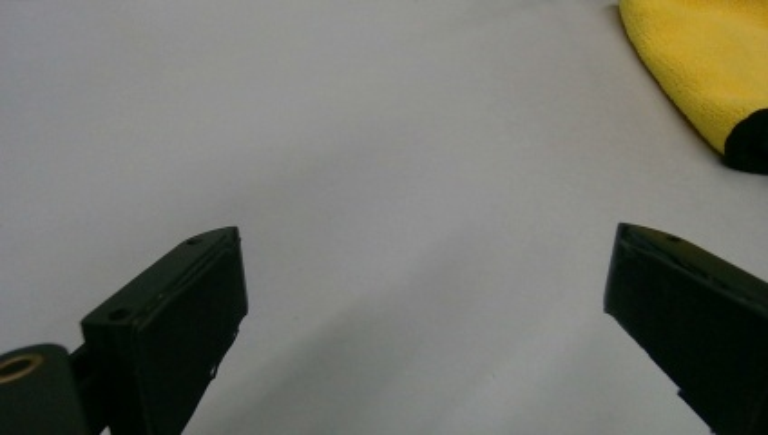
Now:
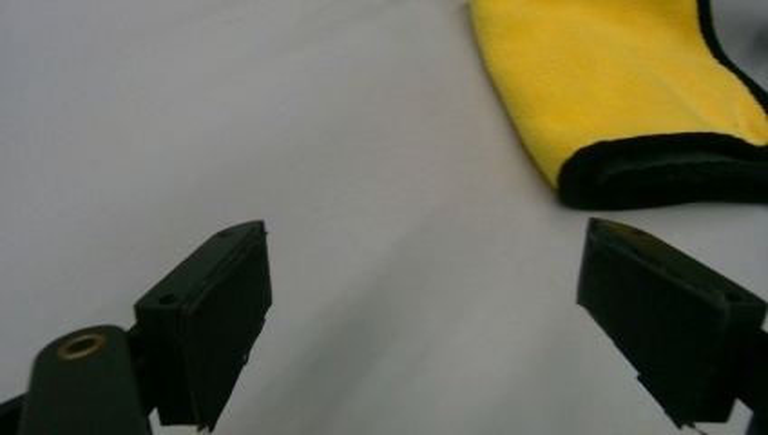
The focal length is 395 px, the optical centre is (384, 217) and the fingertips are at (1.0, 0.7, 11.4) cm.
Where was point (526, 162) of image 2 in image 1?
[687, 131]
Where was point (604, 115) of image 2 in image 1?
[764, 91]
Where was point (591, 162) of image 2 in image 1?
[757, 129]
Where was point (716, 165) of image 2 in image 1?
out of view
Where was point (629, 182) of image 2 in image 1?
out of view
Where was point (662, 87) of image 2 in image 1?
out of view
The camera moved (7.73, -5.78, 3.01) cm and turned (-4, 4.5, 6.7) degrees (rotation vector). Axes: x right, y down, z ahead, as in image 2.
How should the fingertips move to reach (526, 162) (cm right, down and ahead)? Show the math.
Same point in image 1: (687, 131)
Lens distortion: small
Corrected for the turn = (687, 131) rotated by (4, -4.5, -6.7) degrees = (633, 75)
Parallax in x = 633 - 526 = 107 px
Pixels from centre = 633 - 384 = 249 px
Depth = (focal length * move right - pixels from centre * move ahead) / parallax = (395 * 7.73 - 249 * 3.01) / 107 = (3053.35 - 749.49) / 107 = 2303.86 / 107 = 21.5 cm
Right of the camera = (x - centre x) * depth / focal length = (526 - 384) * 21.5 / 395 = 7.7 cm
Down from the camera = (y - centre y) * depth / focal length = (162 - 217) * 21.5 / 395 = -3.0 cm
From the fingertips = (right, down, depth) - fingertips = (7.7, -3.0, 21.5) - (1.0, 0.7, 11.4) = (6.7, -3.7, 10.1) cm
Between the fingers? no
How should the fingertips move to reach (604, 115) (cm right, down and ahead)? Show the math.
Same point in image 1: (764, 91)
Lens distortion: small
Corrected for the turn = (764, 91) rotated by (4, -4.5, -6.7) degrees = (700, 29)
Parallax in x = 700 - 604 = 96 px
Pixels from centre = 700 - 384 = 316 px
Depth = (focal length * move right - pixels from centre * move ahead) / parallax = (395 * 7.73 - 316 * 3.01) / 96 = (3053.35 - 951.16) / 96 = 2102.19 / 96 = 21.9 cm
Right of the camera ~ 12.3 cm
Down from the camera ~ -5.8 cm
From the fingertips = (right, down, depth) - fingertips = (12.3, -5.8, 21.9) - (1.0, 0.7, 11.4) = (11.3, -6.5, 10.5) cm
Between the fingers? no
